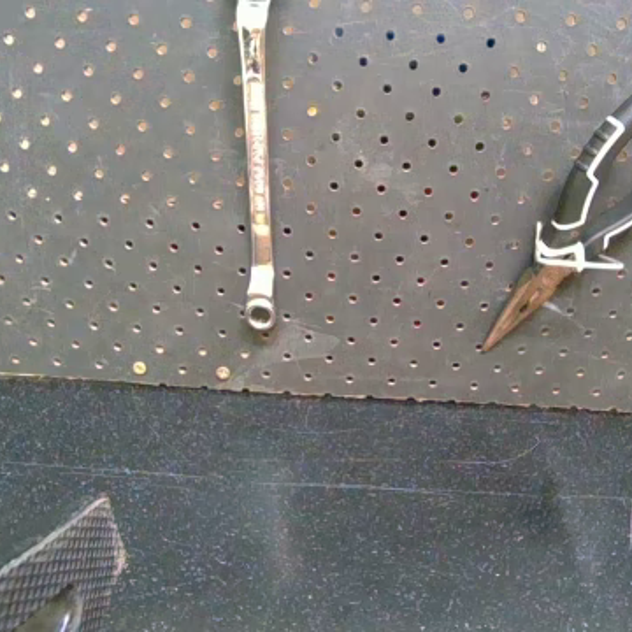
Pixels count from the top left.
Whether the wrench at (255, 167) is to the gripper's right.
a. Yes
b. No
b.

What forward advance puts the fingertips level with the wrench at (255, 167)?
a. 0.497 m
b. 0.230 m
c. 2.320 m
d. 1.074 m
b.

